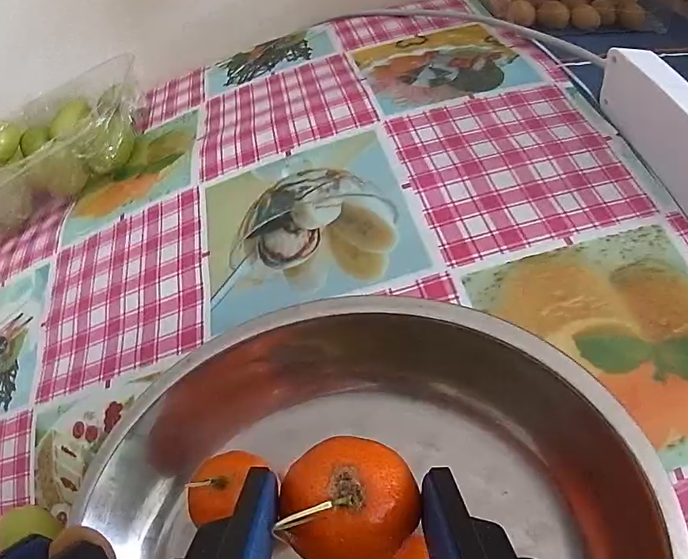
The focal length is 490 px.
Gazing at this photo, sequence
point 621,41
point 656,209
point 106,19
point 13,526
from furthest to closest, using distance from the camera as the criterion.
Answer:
point 106,19 → point 621,41 → point 656,209 → point 13,526

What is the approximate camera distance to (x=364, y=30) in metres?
0.389

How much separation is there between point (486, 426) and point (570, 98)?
226 mm

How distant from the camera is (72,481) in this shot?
206mm

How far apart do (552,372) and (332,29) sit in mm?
368

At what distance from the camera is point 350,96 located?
32.3 cm

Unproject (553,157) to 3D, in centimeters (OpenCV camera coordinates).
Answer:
(11.6, -7.2, 25.1)

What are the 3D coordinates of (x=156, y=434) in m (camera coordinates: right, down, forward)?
(-0.078, 0.062, 0.183)

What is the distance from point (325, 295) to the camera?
0.761ft

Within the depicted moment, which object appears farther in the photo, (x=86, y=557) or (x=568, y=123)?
(x=568, y=123)

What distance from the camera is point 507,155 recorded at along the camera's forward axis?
25.9 centimetres

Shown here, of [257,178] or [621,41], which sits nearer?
[257,178]

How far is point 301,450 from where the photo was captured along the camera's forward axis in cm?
18.7

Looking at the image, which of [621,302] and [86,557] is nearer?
[86,557]

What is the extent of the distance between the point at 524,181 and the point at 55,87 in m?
0.421

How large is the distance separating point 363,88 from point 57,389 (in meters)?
0.279

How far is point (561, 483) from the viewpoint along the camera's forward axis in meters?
0.152

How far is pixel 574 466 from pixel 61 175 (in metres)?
0.381

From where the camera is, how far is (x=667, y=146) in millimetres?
214

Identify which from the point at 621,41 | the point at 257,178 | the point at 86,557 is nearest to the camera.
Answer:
the point at 86,557

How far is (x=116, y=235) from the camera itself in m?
0.304

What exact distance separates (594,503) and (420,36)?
362 mm

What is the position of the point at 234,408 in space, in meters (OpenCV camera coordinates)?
(-0.046, 0.053, 0.195)
